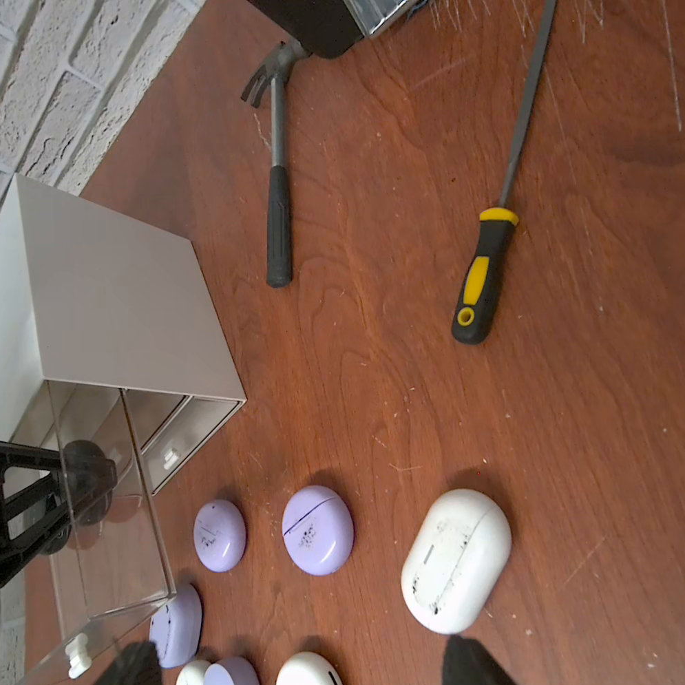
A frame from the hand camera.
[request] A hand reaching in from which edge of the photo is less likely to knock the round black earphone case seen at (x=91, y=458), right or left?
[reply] right
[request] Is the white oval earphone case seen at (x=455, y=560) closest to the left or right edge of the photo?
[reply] right
